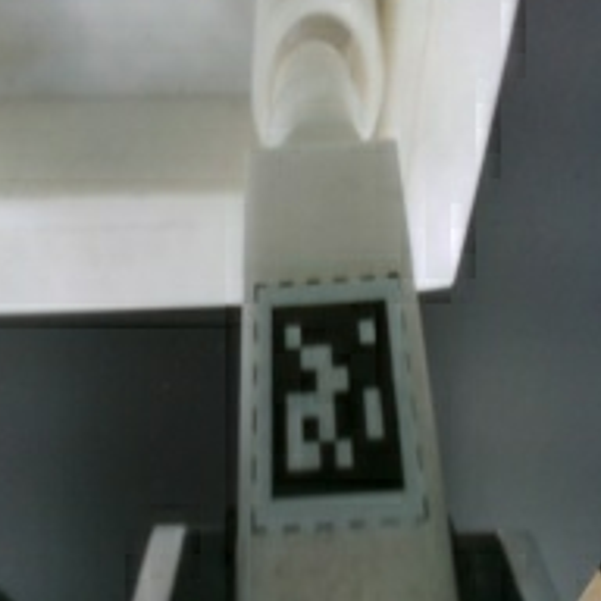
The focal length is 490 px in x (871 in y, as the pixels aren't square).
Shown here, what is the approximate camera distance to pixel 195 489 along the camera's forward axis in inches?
10.40

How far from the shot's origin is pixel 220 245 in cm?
14.7

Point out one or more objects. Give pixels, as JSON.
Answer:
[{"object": "leg", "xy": [333, 330]}]

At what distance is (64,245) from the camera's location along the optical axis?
0.145 metres

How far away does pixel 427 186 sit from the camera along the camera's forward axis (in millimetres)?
141

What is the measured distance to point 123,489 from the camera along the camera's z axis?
0.858 feet

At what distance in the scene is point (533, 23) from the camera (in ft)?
0.501

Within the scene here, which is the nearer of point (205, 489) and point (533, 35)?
point (533, 35)

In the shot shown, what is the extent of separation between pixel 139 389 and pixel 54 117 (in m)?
0.092

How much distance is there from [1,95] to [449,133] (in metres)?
0.132

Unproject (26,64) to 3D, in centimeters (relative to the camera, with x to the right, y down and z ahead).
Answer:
(-8.0, -3.9, 14.6)

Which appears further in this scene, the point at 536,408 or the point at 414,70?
the point at 536,408

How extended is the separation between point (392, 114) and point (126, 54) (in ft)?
0.257

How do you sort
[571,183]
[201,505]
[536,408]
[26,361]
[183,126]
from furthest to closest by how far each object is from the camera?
[201,505] → [536,408] → [26,361] → [571,183] → [183,126]

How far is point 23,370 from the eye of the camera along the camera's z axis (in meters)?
0.216

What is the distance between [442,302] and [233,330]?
8.9 centimetres

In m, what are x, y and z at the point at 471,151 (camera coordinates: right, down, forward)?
(0.047, -0.023, 0.136)

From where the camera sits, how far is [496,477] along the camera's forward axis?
0.273 metres
